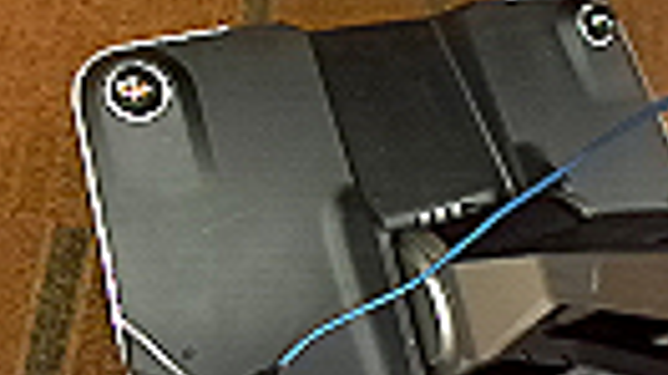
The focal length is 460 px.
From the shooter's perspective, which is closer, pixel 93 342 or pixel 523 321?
pixel 523 321

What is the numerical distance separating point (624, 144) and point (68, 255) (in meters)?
0.720

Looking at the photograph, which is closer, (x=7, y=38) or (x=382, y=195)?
(x=382, y=195)

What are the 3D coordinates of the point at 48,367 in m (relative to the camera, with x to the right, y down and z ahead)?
(-0.371, 0.234, 0.610)

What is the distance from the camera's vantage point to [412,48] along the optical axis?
0.525 metres

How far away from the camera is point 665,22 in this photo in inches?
39.02

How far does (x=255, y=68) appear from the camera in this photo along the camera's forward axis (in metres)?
0.444

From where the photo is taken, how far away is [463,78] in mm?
522

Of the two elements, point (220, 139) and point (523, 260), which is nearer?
point (523, 260)

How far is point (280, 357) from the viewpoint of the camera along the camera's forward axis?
37.8 centimetres

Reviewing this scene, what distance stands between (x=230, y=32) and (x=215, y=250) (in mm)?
211

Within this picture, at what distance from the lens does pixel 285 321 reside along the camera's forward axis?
1.266 feet

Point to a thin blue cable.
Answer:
(493,215)

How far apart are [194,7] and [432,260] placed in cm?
56.5

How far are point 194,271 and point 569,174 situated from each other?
39.7 centimetres

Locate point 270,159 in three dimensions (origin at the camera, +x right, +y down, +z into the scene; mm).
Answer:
(-57, -25, 424)

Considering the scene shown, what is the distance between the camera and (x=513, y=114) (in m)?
0.501

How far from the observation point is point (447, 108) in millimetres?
508
